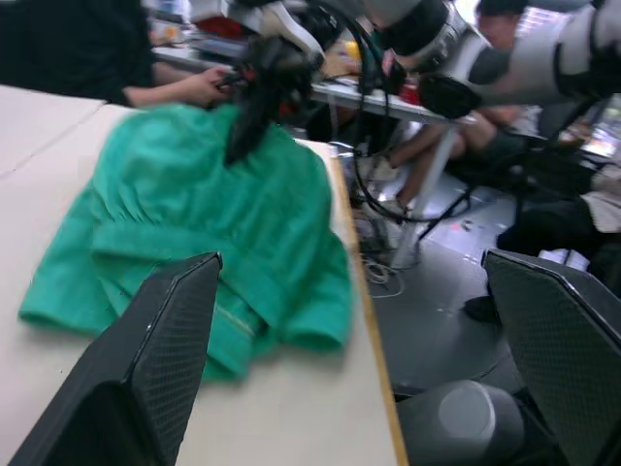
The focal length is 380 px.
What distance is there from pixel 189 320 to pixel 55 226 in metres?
0.295

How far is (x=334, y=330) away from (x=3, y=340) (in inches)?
8.10

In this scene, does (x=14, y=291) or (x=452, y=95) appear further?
(x=452, y=95)

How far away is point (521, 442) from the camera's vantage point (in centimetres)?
39.0

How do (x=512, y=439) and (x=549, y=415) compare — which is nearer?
(x=549, y=415)

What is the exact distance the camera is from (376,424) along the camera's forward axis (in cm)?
24.3

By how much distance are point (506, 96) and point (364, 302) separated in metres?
0.240

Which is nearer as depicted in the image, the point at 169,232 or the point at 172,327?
the point at 172,327

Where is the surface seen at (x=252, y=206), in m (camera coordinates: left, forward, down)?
(0.047, 0.306, -0.021)

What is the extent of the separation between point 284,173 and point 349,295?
12.0 cm

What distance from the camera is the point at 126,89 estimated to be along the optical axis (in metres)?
0.905

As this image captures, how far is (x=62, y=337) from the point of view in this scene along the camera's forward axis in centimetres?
23.5

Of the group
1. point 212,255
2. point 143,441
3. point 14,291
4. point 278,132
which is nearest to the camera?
point 143,441

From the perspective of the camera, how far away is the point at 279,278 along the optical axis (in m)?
0.277

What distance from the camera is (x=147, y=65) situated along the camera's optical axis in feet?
3.037

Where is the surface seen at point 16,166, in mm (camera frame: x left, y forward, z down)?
(309, 395, -69)

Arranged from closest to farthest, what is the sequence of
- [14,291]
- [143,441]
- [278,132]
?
[143,441] → [14,291] → [278,132]

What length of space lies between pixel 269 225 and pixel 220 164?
0.066m

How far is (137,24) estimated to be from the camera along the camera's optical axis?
90.1 centimetres

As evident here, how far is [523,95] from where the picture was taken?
13.87 inches

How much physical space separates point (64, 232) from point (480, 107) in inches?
15.57

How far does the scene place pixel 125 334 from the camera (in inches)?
2.45

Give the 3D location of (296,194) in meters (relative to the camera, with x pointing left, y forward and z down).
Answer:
(0.013, 0.336, -0.033)
